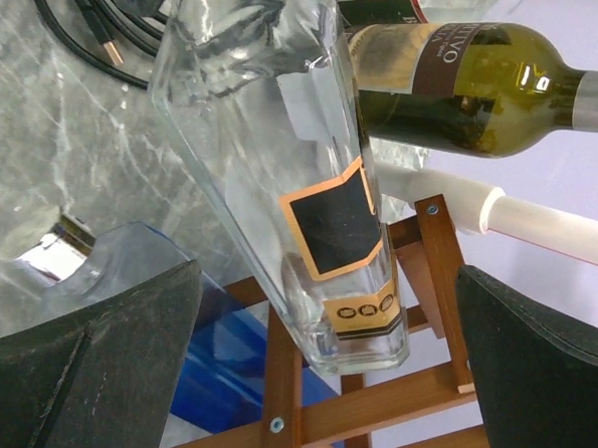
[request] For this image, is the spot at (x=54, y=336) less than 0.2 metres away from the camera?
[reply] yes
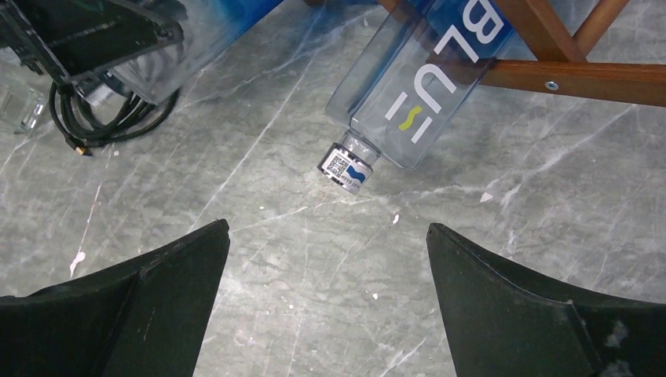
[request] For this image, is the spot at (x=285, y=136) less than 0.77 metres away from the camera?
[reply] yes
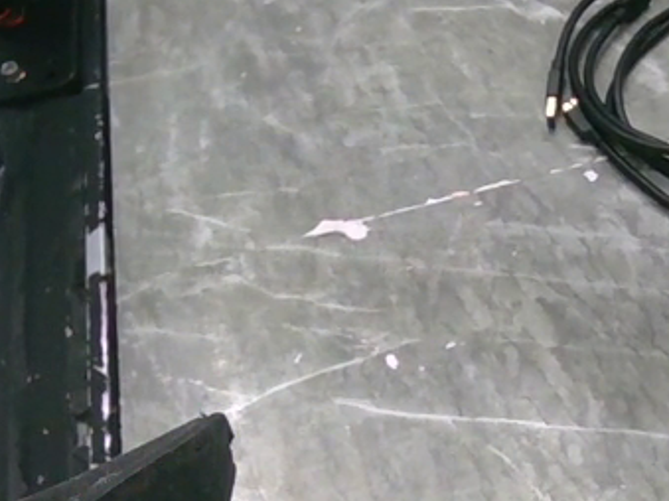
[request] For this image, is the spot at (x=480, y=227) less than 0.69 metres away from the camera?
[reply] yes
